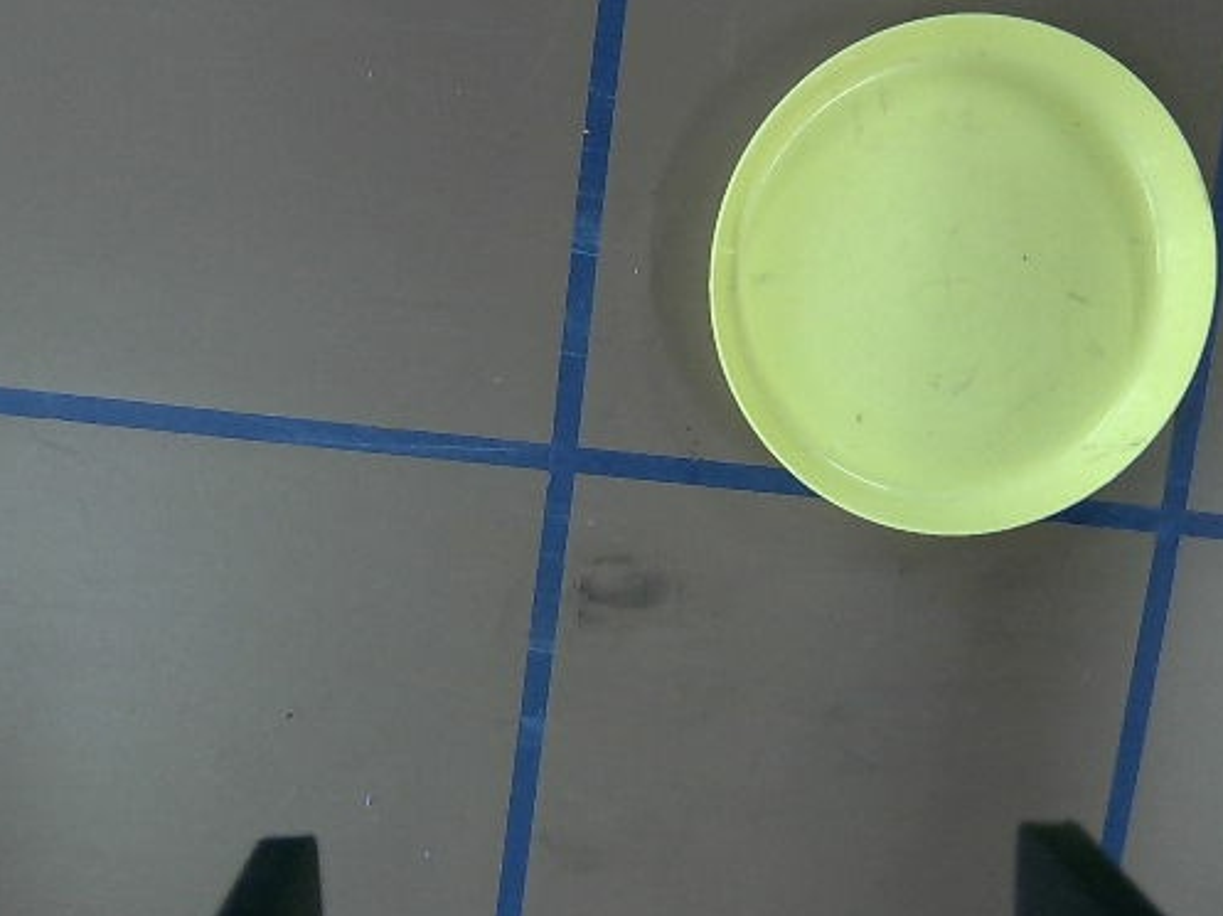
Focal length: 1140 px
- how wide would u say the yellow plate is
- 18.3 cm
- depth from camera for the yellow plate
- 41.8 cm
